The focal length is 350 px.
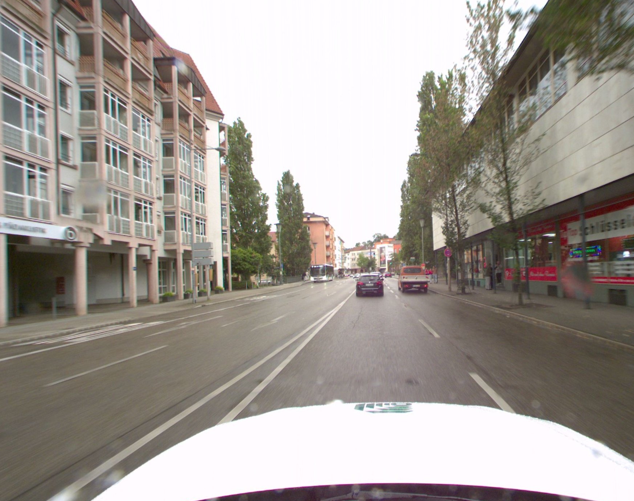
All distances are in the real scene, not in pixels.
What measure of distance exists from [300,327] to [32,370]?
18.6 feet

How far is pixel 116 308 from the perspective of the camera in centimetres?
2417

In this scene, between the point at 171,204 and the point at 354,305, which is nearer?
the point at 354,305

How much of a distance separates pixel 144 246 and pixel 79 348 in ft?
51.5

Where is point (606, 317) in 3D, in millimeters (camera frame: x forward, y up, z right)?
(8306, -1799, 7929)

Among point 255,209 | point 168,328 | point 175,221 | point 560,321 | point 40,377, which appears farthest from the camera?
point 255,209

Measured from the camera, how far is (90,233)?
20259 mm

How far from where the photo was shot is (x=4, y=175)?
16.5 meters

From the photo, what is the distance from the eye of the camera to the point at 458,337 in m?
7.63

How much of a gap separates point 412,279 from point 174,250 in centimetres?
1789

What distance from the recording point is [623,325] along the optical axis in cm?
710

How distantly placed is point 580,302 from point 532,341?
7.36 meters

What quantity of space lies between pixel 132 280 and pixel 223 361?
1881 centimetres

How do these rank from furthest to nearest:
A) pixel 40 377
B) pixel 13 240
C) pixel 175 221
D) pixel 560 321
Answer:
1. pixel 175 221
2. pixel 13 240
3. pixel 560 321
4. pixel 40 377

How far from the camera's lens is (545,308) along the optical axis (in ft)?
35.7

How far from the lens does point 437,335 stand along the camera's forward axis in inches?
319

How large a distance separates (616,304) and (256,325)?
487 inches

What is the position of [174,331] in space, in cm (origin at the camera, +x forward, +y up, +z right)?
(1237, -262, -447)

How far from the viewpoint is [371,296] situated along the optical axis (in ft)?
70.9

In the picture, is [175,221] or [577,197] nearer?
[577,197]

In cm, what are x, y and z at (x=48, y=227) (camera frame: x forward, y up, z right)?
(1810, 92, -1161)

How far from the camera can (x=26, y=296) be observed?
25.7 m
